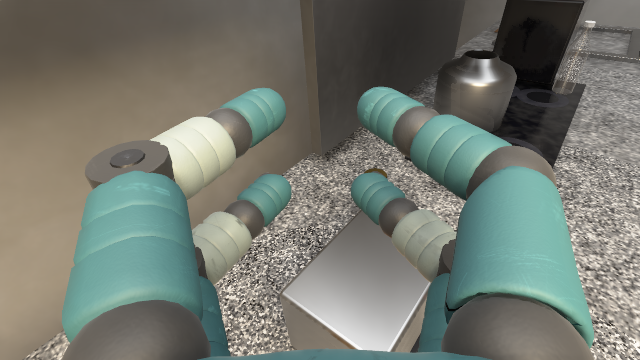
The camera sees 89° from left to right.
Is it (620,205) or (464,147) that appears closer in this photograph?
(464,147)

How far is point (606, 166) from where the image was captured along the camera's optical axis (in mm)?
937

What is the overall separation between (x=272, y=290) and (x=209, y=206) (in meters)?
1.120

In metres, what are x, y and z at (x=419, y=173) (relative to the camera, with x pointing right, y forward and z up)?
(0.294, 0.959, 0.019)

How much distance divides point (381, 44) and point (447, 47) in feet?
2.185

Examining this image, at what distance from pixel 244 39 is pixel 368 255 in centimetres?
130.9

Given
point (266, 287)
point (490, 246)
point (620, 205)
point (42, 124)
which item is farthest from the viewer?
point (42, 124)

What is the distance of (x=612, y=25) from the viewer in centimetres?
207.4

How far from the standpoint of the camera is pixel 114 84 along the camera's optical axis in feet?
3.750

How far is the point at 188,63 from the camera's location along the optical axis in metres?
1.328

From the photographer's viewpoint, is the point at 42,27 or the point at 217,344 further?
the point at 42,27

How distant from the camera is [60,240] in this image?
1.181 m

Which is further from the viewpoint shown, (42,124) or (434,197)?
(42,124)

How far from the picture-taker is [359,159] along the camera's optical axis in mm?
1034

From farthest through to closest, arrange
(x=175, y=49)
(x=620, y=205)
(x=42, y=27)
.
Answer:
(x=175, y=49) > (x=42, y=27) > (x=620, y=205)

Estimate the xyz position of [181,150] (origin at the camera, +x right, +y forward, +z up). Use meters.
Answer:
(-0.034, 0.080, 0.007)

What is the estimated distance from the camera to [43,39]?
3.136 ft

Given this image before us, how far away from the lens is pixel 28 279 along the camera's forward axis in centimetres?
114.4

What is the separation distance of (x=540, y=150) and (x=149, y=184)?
1.171 m

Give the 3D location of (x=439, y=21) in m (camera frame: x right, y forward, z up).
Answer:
(0.508, 1.381, 0.674)

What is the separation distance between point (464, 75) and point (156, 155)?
1088 millimetres

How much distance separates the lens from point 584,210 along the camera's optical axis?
31.64 inches

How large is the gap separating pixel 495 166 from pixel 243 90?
1.636 meters
